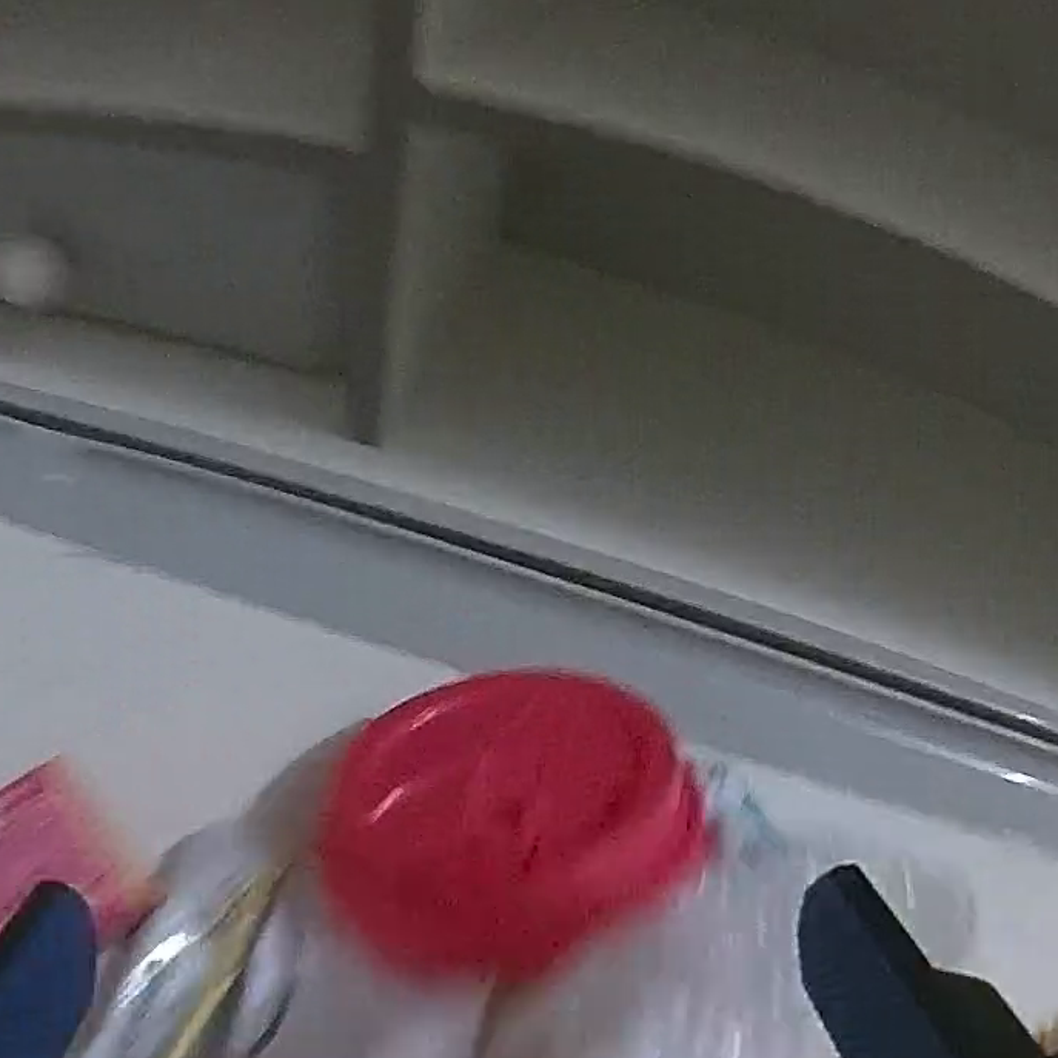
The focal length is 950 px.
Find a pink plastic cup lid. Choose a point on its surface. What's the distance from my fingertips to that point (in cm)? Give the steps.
Where the fingertips would meet: pixel (461, 900), depth: about 12.9 cm
Pink plastic cup lid: pixel (502, 820), depth: about 19.7 cm
Ahead = object depth - fingertip depth = 19.7 - 12.9 = 6.8 cm
Right of the fingertips: about 0.9 cm
Down from the fingertips: about 0.1 cm
Distance = sqrt(ahead^2 + right^2 + down^2) = sqrt(6.8^2 + 0.9^2 + 0.1^2) = 6.9 cm
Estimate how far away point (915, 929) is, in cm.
23.7
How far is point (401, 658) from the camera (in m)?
0.273
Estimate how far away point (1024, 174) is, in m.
0.265
